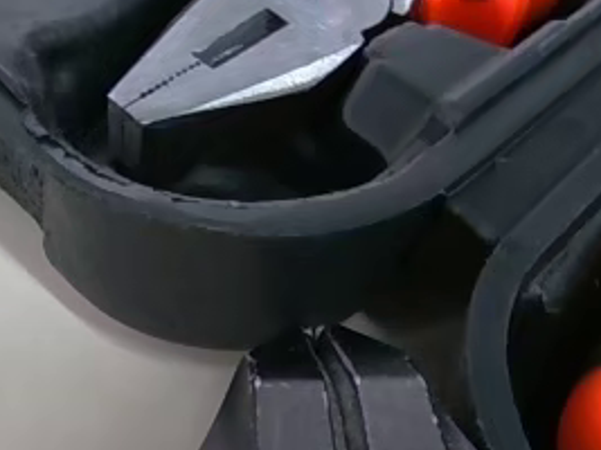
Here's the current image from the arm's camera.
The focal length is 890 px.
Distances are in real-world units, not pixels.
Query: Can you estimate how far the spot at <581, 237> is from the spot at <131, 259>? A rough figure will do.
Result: 5 cm.
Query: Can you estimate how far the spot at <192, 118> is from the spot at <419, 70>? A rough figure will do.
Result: 3 cm.
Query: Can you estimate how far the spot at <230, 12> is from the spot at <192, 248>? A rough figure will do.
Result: 4 cm.
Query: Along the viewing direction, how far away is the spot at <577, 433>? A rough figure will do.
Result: 10 cm.
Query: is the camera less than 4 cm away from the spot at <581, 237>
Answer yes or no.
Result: No.
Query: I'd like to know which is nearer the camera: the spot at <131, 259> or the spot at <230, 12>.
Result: The spot at <131, 259>.
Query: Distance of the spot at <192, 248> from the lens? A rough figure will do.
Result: 9 cm.
